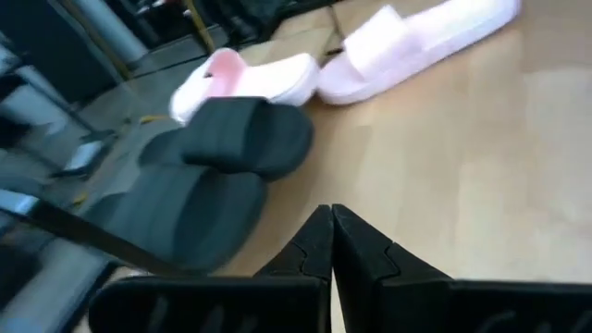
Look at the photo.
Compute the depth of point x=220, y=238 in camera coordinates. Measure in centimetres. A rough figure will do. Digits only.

24

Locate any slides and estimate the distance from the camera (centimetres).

x=225, y=215, 25 cm

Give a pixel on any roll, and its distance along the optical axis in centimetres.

Roll not visible

